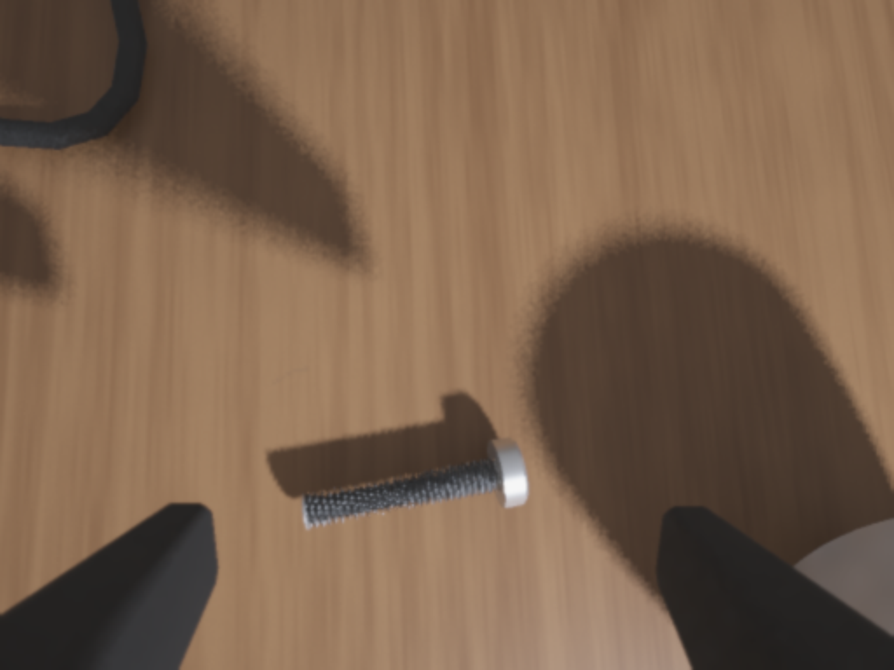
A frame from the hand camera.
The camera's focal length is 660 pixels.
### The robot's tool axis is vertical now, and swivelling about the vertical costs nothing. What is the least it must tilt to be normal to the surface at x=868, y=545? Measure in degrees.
79

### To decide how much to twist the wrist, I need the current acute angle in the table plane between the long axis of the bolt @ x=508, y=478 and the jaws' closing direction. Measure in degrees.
11

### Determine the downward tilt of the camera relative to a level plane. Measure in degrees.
78

